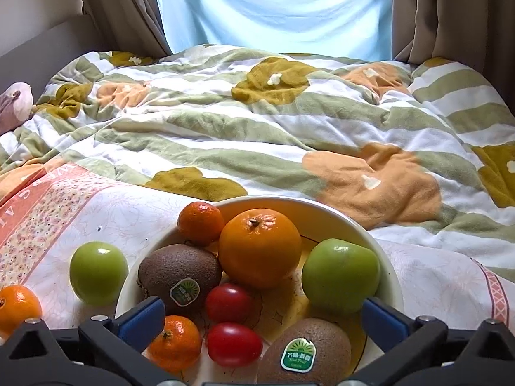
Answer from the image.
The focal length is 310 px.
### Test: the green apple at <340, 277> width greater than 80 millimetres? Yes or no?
no

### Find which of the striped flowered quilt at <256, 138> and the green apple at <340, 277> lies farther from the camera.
striped flowered quilt

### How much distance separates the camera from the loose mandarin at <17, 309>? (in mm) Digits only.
209

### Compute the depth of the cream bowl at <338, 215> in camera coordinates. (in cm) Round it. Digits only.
24

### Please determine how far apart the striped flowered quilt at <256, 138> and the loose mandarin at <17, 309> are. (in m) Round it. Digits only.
0.62

